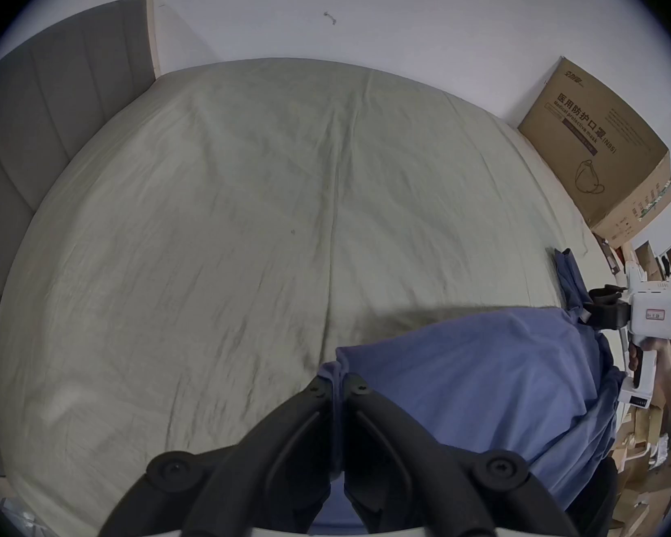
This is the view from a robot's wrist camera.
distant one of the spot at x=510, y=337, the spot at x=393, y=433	The spot at x=510, y=337
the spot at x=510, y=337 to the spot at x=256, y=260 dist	27.1 centimeters
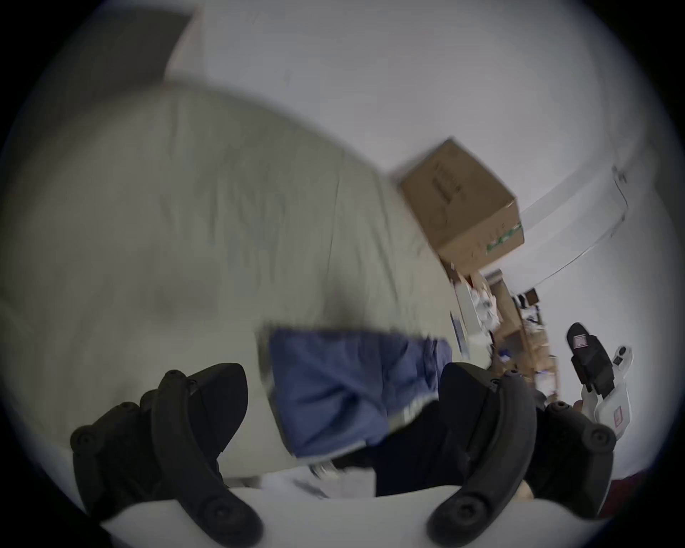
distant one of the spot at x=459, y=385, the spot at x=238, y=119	The spot at x=238, y=119
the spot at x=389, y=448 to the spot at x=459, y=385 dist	29.0 centimeters
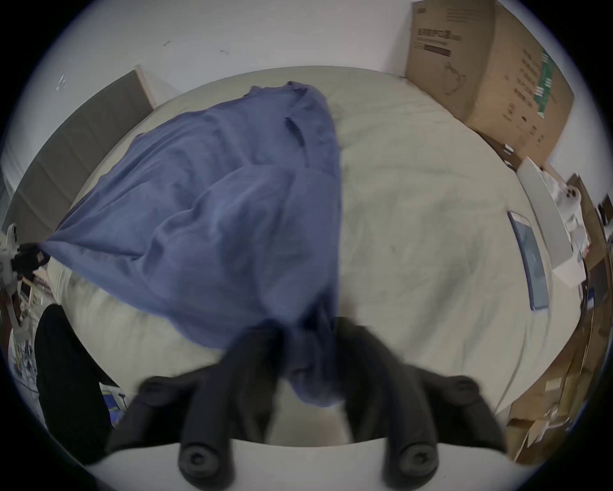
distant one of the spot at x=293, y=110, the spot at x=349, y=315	The spot at x=293, y=110
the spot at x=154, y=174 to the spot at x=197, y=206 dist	15.1 centimeters
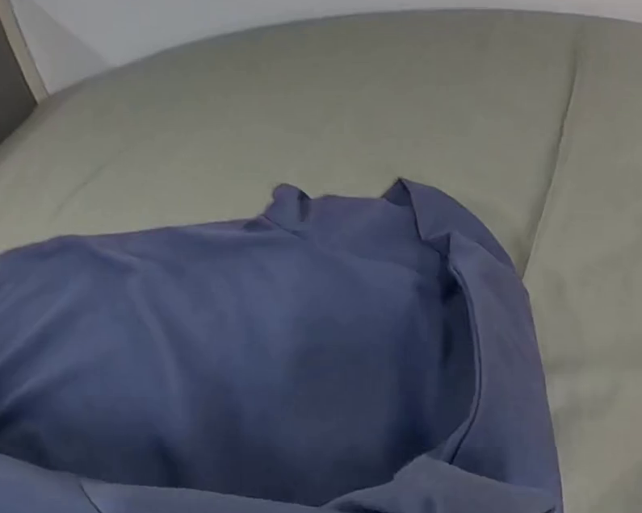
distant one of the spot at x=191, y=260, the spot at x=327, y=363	The spot at x=191, y=260
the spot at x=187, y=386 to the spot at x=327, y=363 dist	7.6 centimeters
